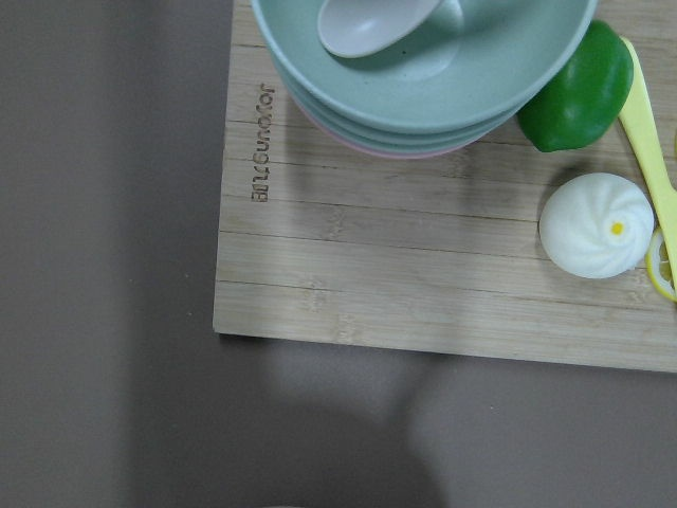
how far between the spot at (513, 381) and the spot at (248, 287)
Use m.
The straight-line distance between the spot at (513, 381) and the spot at (248, 287) is 0.178 m.
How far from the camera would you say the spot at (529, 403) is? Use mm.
The depth of the spot at (529, 403) is 311 mm.
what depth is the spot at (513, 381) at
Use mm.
The estimated depth of the spot at (513, 381) from the camera is 310 mm.
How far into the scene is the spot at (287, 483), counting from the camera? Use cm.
The distance between the lens and the spot at (287, 483) is 32.4 cm.
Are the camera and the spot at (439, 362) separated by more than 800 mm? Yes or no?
no
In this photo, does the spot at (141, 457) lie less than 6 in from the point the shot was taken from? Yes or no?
no
